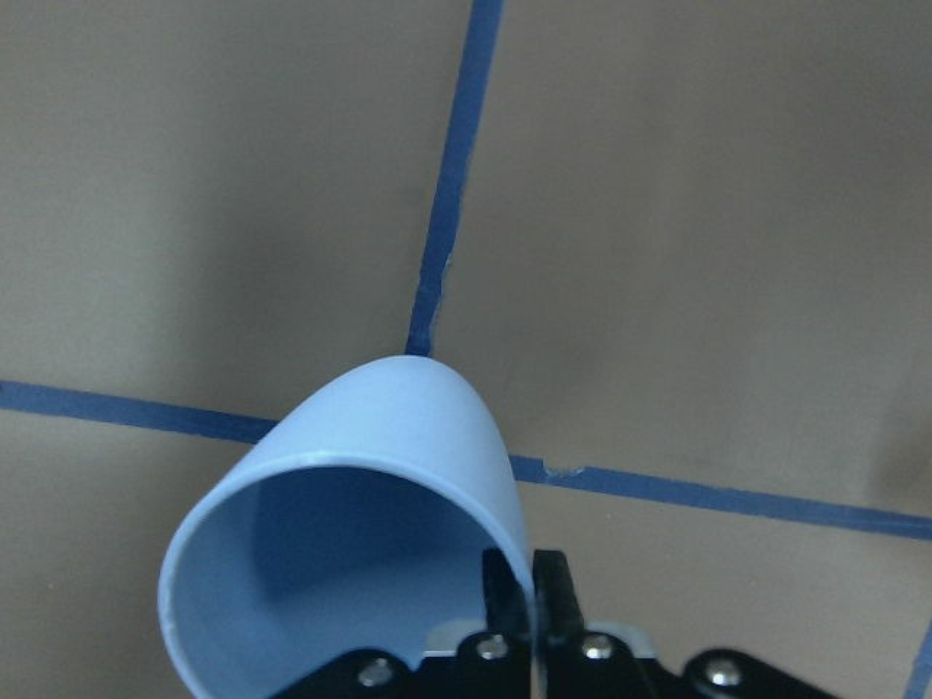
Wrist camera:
Q: Where does the cup sit laterally compared with the fingertips (cm)? Round it. Say it as you would aloud.
A: five centimetres to the left
Q: How far is the cup in front of your fingers, counting only the direction they point (cm)? Round it. Say it as you would aloud.
A: five centimetres
